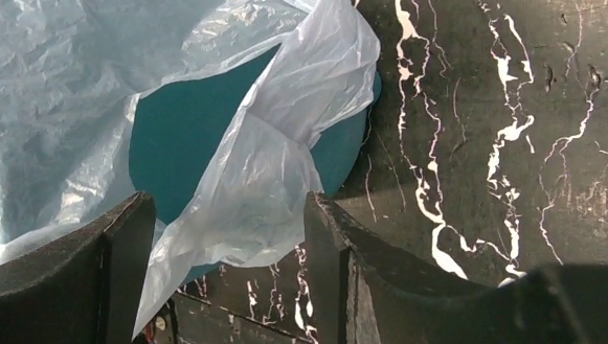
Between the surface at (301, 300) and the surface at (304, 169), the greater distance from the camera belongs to the surface at (301, 300).
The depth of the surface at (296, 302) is 44.9 cm.
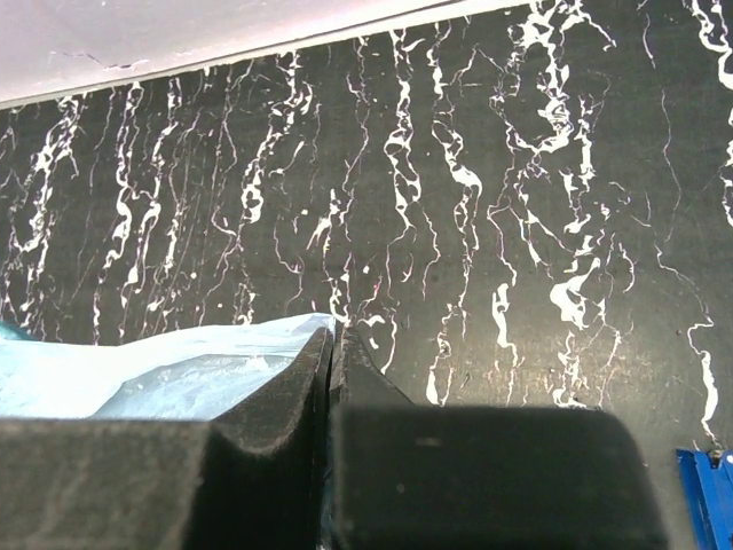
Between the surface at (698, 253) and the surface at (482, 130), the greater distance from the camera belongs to the surface at (482, 130).
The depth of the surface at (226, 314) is 49.1 cm.
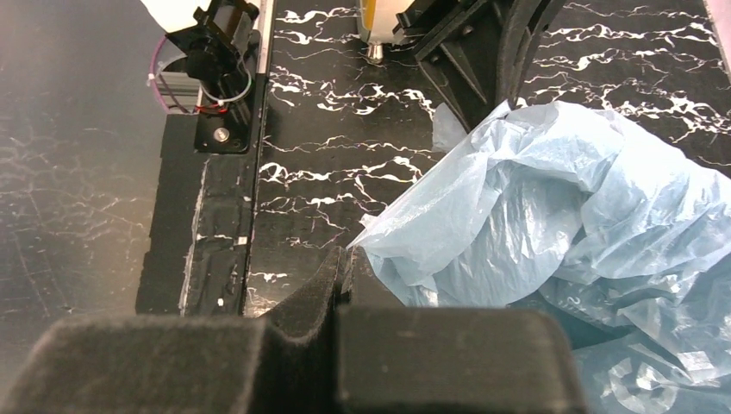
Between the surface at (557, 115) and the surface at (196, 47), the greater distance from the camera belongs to the surface at (196, 47).
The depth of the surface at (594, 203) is 20.6 cm.
